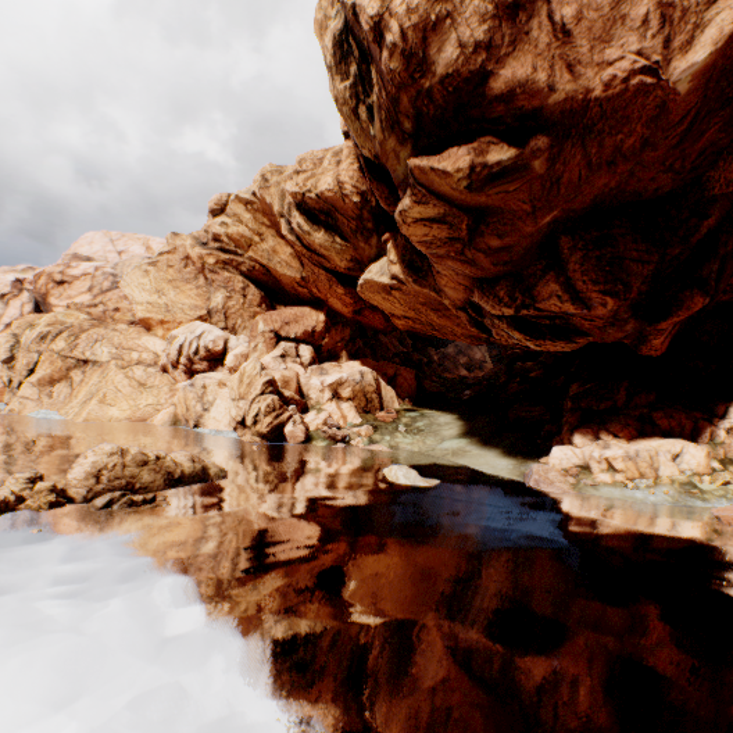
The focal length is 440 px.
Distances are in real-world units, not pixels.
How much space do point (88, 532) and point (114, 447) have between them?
6733 millimetres

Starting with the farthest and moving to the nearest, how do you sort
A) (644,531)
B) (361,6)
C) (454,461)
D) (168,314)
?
(168,314) → (454,461) → (361,6) → (644,531)

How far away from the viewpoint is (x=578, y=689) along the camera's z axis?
10159 mm

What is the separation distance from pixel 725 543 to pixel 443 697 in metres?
19.2

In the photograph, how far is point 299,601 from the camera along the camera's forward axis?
13472 mm

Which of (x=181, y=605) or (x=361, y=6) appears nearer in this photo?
(x=181, y=605)

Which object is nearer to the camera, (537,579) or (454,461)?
(537,579)

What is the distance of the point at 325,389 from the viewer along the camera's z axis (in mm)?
51724

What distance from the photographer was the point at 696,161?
25422mm

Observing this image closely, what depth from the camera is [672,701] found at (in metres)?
9.90

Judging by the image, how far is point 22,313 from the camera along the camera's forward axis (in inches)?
3142

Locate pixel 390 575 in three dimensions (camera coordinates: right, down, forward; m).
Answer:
(0.85, 7.52, 15.65)

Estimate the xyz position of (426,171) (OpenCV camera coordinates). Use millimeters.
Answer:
(3268, -10585, 24685)

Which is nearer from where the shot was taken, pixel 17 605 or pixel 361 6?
pixel 17 605

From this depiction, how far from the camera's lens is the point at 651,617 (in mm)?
13667

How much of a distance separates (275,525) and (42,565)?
28.6ft

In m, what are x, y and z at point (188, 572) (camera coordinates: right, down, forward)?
(-6.18, 7.14, 15.05)

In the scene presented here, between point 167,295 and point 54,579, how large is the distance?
6131cm

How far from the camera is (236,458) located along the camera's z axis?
35.7 metres

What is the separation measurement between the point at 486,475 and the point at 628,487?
9.47m

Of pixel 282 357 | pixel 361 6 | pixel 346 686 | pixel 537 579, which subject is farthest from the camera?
pixel 282 357

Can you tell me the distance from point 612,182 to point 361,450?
1150 inches

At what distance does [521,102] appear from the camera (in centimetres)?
2215
